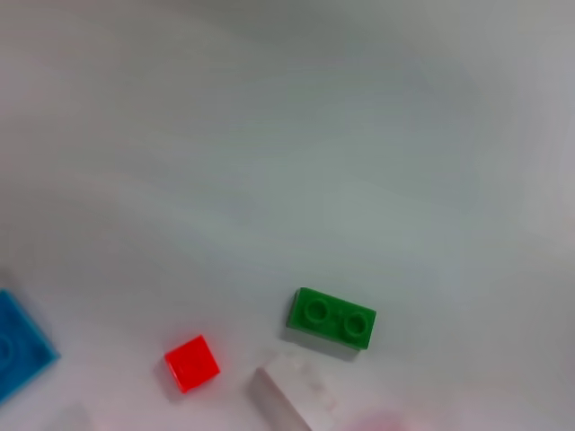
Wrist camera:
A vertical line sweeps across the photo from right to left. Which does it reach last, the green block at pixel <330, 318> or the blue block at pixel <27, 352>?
the blue block
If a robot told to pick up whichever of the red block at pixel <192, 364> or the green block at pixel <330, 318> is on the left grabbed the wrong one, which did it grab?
the green block
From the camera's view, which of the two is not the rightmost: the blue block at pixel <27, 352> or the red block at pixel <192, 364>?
the blue block
